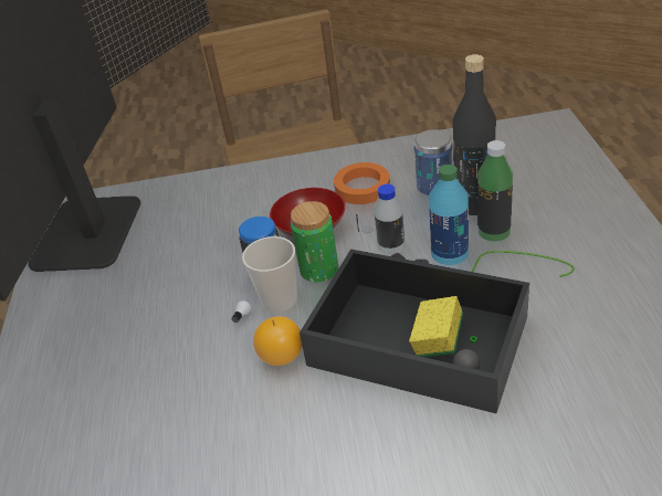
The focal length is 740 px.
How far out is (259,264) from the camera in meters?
1.260

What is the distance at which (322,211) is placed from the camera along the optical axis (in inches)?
48.68

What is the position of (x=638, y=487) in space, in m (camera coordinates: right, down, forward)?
(0.391, 0.306, 0.927)

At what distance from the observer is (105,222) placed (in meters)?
1.499

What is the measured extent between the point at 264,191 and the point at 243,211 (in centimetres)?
7.3

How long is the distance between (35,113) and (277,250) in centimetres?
48.1

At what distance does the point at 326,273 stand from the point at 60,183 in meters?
0.522

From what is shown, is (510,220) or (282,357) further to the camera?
(510,220)

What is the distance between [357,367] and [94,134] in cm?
79.0

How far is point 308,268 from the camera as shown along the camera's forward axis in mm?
1277

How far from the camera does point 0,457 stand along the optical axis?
1.095m

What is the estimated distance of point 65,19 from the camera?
143.9 cm

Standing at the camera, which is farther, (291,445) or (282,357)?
(282,357)

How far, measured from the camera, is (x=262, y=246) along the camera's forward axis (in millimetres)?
1250

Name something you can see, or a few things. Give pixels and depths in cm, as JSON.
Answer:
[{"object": "bottle", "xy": [389, 221], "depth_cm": 128.6}, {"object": "jar", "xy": [314, 241], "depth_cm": 123.5}, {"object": "sponge", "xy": [437, 327], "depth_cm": 110.7}]

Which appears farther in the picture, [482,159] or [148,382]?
[482,159]

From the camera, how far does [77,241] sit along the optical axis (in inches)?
57.53

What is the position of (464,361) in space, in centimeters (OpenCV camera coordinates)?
(19.4, 16.6, 107.2)
